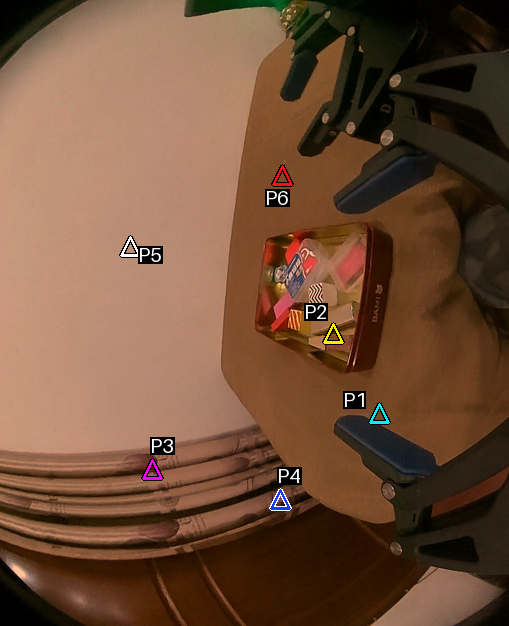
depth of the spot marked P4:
25.6in.
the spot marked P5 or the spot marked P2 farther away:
The spot marked P5.
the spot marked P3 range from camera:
26.7in.
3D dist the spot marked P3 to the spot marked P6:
39.6in.
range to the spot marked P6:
18.2in.
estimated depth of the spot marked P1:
10.3in.
